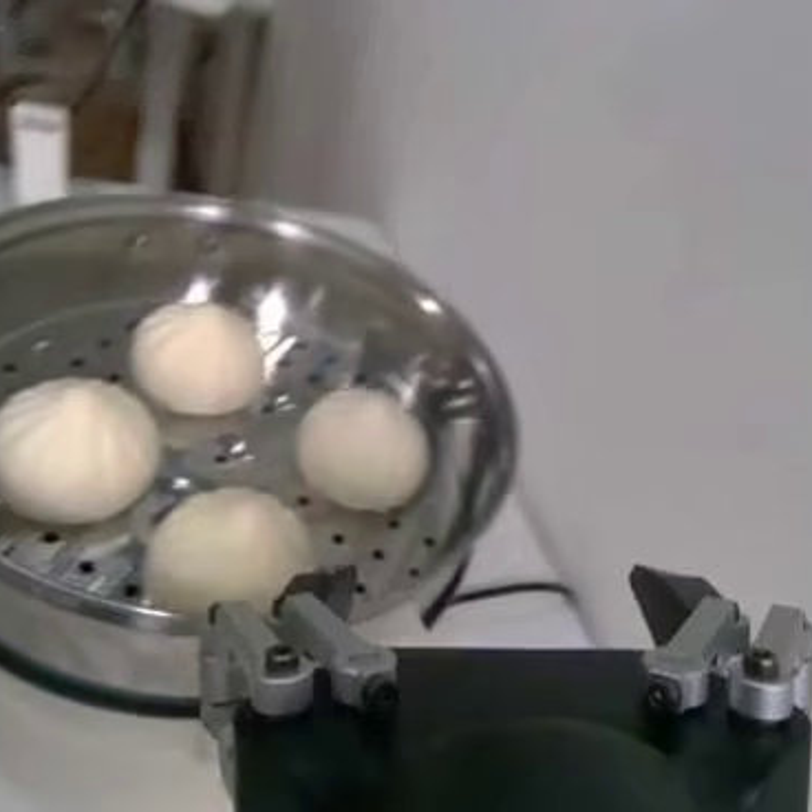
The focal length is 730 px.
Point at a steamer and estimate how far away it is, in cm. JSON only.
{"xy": [479, 424], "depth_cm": 42.2}
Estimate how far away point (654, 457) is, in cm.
55.0
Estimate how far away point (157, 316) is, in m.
0.421
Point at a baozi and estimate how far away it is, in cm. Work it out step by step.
Location: (69, 449)
Edges: (66, 378), (76, 523)
Apparent span = sqrt((76 - 66)^2 + (523 - 378)^2) = 145 px
True span ≈ 6.8 cm
Depth = focal length * true span / apparent span = 730 * 6.8 / 145 = 34.2 cm
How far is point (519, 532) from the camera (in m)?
0.634
